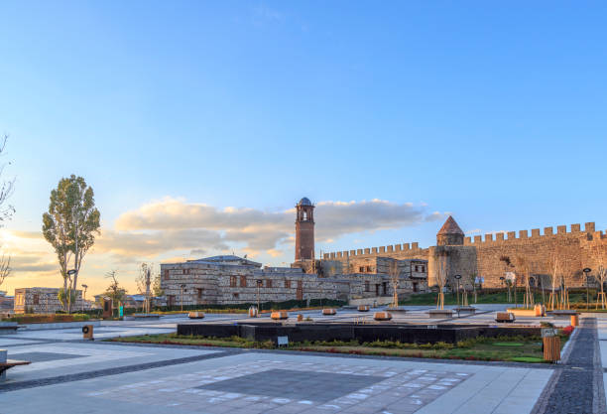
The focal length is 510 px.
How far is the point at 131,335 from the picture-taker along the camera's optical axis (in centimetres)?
2067

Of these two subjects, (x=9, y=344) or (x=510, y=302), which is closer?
(x=9, y=344)

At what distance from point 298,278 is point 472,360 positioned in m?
42.9

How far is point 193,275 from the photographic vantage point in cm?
4688

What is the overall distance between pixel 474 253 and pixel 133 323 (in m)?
42.7

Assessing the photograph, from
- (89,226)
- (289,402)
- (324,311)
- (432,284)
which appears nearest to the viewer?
(289,402)

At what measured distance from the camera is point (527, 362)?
36.7 ft

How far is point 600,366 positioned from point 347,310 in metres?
33.7

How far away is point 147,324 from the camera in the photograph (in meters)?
29.5

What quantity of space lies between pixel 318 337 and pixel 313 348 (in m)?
1.87

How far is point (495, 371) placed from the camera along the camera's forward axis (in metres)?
10.2

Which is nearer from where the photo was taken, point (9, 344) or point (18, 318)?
point (9, 344)

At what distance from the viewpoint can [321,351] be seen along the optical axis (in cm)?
1362

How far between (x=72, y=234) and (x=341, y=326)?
30.4m

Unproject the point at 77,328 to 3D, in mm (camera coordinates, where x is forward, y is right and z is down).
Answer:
(28109, -12420, 6660)

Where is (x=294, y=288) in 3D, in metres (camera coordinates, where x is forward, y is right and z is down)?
(53.59, -0.99, 8.54)

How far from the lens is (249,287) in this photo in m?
50.2

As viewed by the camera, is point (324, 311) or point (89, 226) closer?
point (324, 311)

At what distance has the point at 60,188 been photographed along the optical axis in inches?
1581

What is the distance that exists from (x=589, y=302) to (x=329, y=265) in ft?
107

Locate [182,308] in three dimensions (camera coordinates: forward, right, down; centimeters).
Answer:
(4316, -1027, 855)

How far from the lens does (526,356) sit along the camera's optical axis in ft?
39.5

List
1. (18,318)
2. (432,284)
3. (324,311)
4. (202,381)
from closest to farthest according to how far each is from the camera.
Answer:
(202,381) → (18,318) → (324,311) → (432,284)
